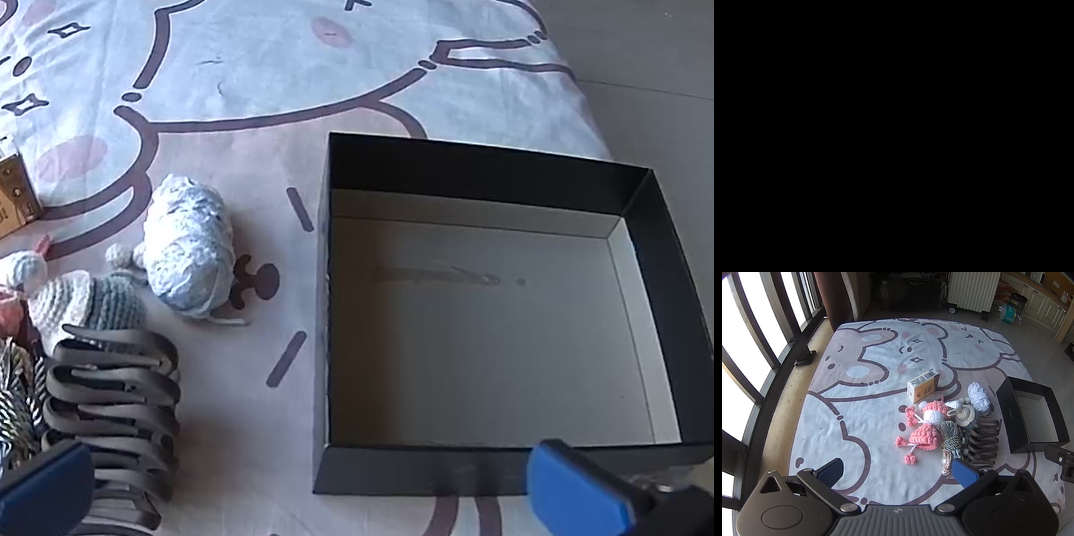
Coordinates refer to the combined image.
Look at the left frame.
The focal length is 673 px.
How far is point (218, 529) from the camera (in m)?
0.30
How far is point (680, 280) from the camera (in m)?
0.32
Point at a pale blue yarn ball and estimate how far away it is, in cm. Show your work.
Position in the image: (190, 237)
Endpoints: (142, 234), (235, 263)
Span in the image = sqrt((235 - 142)^2 + (263 - 234)^2) = 97 px
True span ≈ 5.3 cm
Depth = focal length * true span / span in the image = 673 * 5.3 / 97 = 36.8 cm
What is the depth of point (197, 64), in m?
0.49
